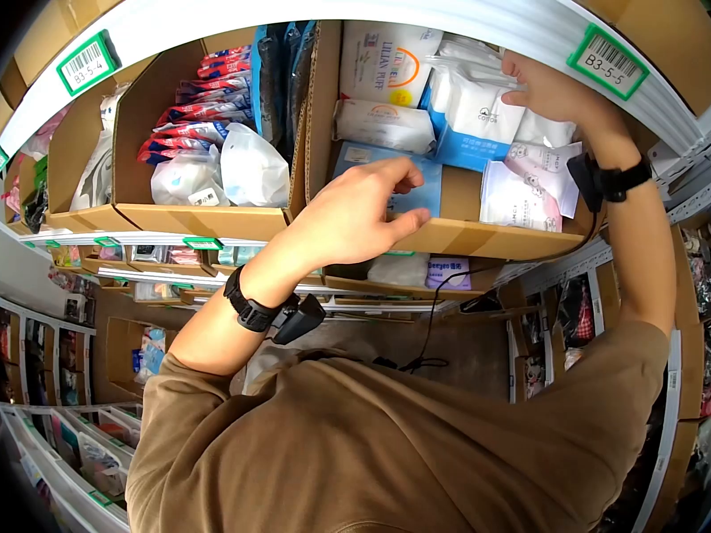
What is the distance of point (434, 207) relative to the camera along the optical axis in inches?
15.36

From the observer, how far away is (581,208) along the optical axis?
31.7 centimetres

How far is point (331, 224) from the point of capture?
0.23m

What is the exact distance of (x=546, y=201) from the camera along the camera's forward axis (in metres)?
0.32

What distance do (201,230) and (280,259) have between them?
8.43 inches

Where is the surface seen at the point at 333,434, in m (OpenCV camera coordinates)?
(-0.023, 0.156, 0.220)

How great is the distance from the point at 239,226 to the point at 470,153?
354 mm

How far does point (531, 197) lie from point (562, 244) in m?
0.09

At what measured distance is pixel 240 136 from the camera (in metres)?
0.28

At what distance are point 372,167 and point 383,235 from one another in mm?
64

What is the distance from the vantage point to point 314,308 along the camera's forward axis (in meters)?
0.29

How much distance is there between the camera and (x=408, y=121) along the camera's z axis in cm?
38.8

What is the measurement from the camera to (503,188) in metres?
0.33

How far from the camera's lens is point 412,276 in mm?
650

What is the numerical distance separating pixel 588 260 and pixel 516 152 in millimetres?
914

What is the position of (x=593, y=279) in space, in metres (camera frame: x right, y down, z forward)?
(0.999, 0.062, 0.832)

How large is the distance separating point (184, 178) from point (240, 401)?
0.990ft

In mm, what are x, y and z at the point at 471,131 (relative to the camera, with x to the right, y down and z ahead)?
(168, -201, 343)
